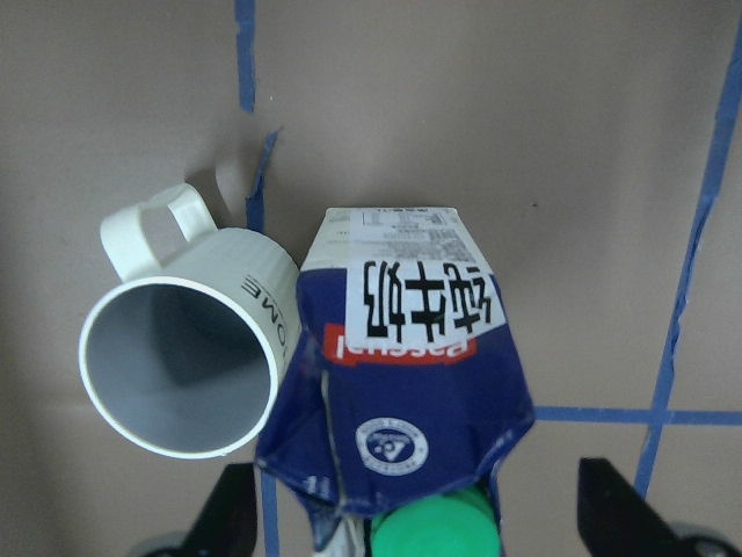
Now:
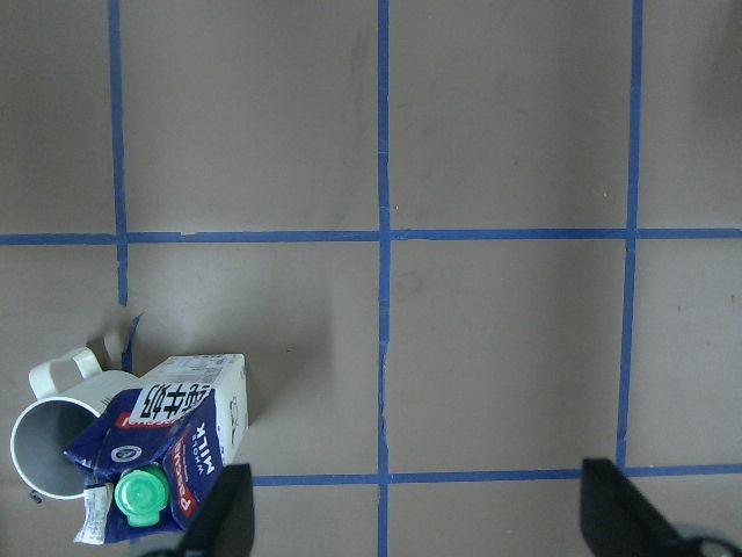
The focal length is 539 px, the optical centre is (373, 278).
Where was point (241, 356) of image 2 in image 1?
[455, 212]
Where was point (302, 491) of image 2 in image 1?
hidden
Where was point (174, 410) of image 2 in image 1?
[436, 321]
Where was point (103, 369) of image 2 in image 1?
[218, 225]
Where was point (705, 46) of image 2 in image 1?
out of view
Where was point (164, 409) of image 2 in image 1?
[411, 317]
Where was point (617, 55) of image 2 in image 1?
out of view
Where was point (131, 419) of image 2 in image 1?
[351, 341]
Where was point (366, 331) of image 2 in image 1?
[683, 176]
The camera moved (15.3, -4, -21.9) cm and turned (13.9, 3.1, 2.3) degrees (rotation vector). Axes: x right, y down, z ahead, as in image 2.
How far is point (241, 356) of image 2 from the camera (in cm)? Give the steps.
Match in image 1: (455, 212)
Lens distortion: small
Without the rotation = (455, 212) rotated by (-13.9, -3.1, -2.3) degrees = (425, 341)
Disparity in x = 425 - 241 = 184 px
Pixels from centre = 425 - 373 = 52 px
Depth = (focal length · move right - pixels from centre · move ahead) / disparity = (539 · 15.3 - 52 · (-21.9)) / 184 = (8246.7 - (-1138.8)) / 184 = 9385.5 / 184 = 51.0 cm
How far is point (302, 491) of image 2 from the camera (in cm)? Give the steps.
Match in image 1: hidden, so can't triangulate
Estimated depth ≈ 53.0 cm
